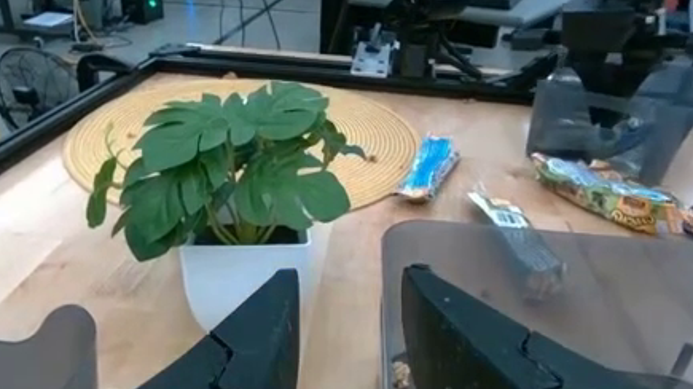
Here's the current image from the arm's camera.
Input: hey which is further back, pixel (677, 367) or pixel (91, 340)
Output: Between pixel (91, 340) and pixel (677, 367), the one that lies farther from the camera is pixel (677, 367).
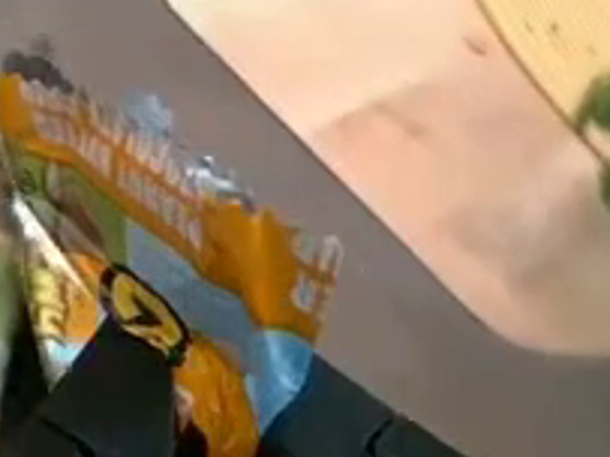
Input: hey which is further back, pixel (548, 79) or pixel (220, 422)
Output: Between pixel (220, 422) and pixel (548, 79), the one that lies farther from the camera is pixel (548, 79).
